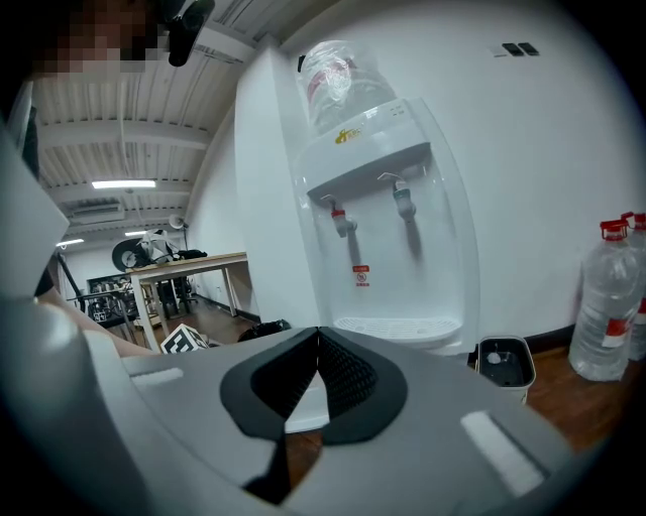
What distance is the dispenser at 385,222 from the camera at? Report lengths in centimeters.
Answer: ~25.3 centimeters
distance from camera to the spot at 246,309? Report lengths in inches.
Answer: ~63.7 inches
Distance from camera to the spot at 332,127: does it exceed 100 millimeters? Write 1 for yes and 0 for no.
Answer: 1
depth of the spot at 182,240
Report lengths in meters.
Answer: ~3.076 meters
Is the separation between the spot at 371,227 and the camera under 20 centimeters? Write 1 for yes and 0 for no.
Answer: 0
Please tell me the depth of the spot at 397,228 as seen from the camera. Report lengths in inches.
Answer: ~9.5 inches
